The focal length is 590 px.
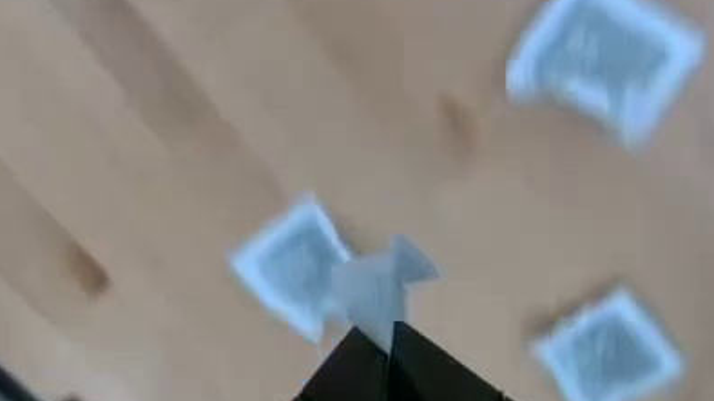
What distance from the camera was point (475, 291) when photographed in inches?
10.29

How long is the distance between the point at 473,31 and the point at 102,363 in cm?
23.0

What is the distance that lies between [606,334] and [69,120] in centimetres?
25.0

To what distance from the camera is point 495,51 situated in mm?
218

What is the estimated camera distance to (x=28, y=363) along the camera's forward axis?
283mm

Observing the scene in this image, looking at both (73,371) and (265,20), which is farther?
(73,371)

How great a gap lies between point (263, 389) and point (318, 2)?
7.13 inches

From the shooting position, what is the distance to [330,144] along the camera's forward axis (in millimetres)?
239

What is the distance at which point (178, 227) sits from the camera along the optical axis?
25.1 cm

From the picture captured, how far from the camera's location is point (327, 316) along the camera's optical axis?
26.3 cm

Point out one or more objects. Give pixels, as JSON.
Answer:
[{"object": "small white packet", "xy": [372, 289]}]

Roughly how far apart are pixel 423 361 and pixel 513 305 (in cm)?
19.0

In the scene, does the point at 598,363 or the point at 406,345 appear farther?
the point at 598,363

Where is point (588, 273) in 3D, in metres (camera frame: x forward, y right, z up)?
(0.252, 0.097, -0.031)

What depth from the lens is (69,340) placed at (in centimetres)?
27.7

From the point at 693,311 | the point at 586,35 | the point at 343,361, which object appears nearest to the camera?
the point at 343,361

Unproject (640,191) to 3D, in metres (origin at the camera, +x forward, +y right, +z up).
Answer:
(0.236, 0.110, 0.003)

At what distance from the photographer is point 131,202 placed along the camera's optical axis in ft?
0.809
